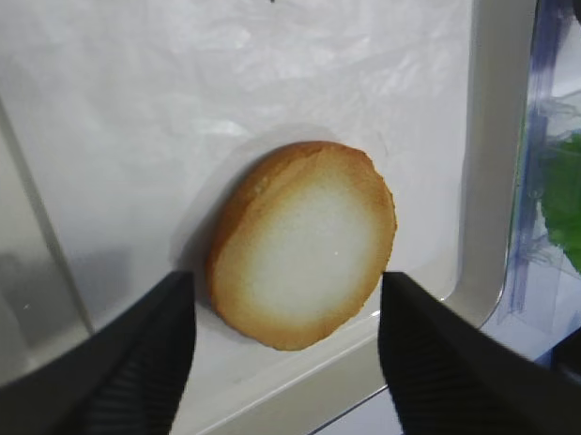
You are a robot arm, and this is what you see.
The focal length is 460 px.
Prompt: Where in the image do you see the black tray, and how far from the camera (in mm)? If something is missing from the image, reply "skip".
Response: skip

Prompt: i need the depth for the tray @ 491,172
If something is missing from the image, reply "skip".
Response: around 255 mm

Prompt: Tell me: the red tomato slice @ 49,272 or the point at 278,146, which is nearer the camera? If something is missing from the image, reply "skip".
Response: skip

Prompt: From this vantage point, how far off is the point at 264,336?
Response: around 209 mm

